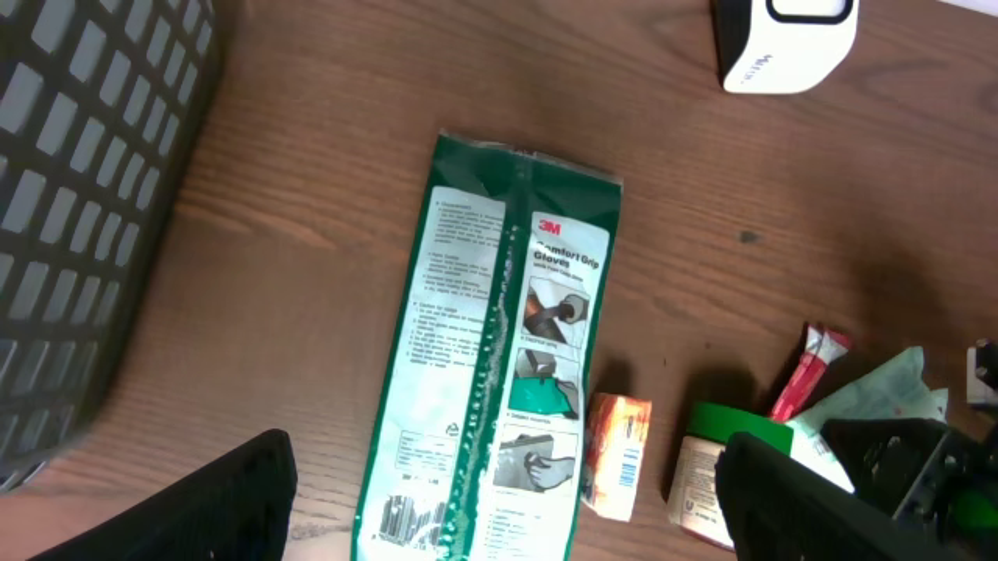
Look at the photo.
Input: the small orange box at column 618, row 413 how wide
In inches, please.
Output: 1.3
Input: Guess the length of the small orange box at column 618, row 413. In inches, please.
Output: 3.0
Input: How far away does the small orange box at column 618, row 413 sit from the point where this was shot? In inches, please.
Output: 12.7
